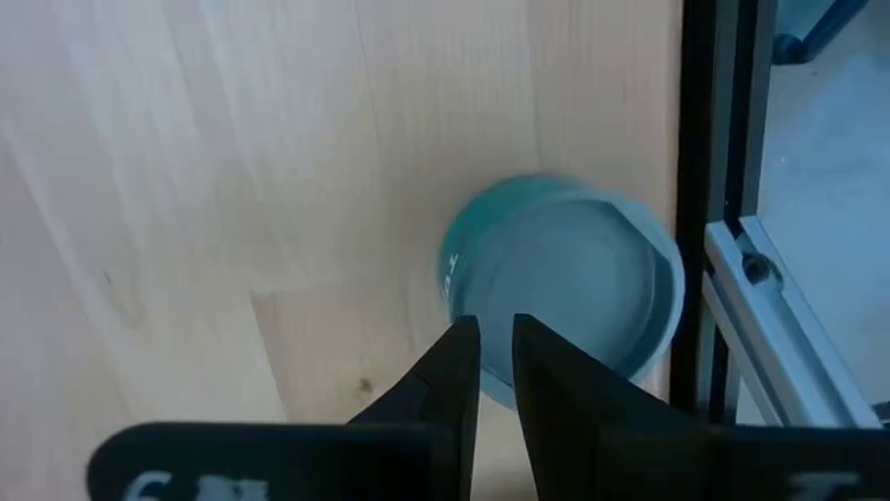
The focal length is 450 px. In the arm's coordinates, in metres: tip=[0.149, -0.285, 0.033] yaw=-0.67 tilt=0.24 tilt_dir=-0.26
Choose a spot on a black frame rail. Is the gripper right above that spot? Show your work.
Black frame rail: pixel (696, 209)
Going straight down, the gripper lands at: (470, 305)
Offset right in the image ≈ 0.084 m
Offset up in the image ≈ 0.022 m
Image right, in the arm's axes = (cos(yaw), sin(yaw)) = (cos(-0.67), sin(-0.67)) = (0.784, -0.621)
Image up, in the arm's axes = (-sin(yaw), cos(yaw)) = (0.621, 0.784)
Move = offset right × image right + offset up × image up = 0.084 × (0.784, -0.621) + 0.022 × (0.621, 0.784) = (0.080, -0.035) m
New position = tip + move = (0.149, -0.285) + (0.080, -0.035) = (0.229, -0.320) m
Length of the move = √(0.080² + (-0.035)²) = 0.087 m
Lined up (within 0.02 m)? 0.087 ≥ 0.02, so no
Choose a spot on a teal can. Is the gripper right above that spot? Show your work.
Teal can: pixel (565, 284)
Going straight down, the gripper lands at: (470, 305)
Offset right in the image ≈ 0.030 m
Offset up in the image ≈ 0.003 m
Image right, in the arm's axes = (cos(yaw), sin(yaw)) = (cos(-0.67), sin(-0.67)) = (0.784, -0.621)
Image up, in the arm's axes = (-sin(yaw), cos(yaw)) = (0.621, 0.784)
Move = offset right × image right + offset up × image up = 0.030 × (0.784, -0.621) + 0.003 × (0.621, 0.784) = (0.025, -0.016) m
New position = tip + move = (0.149, -0.285) + (0.025, -0.016) = (0.174, -0.301) m
Length of the move = √(0.025² + (-0.016)²) = 0.030 m
Lined up (within 0.02 m)? 0.030 ≥ 0.02, so no
